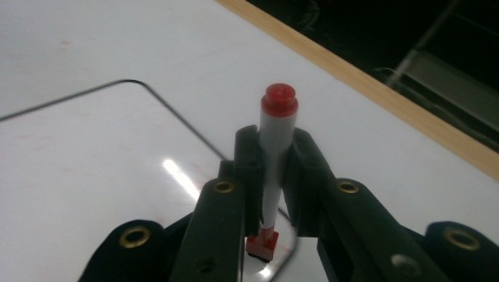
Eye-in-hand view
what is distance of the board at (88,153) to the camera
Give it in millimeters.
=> approx. 177 mm
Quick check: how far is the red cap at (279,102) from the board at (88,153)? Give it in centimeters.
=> approx. 15.7 cm
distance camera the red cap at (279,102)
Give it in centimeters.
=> approx. 7.8 cm
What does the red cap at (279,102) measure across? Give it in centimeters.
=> approx. 1.1 cm
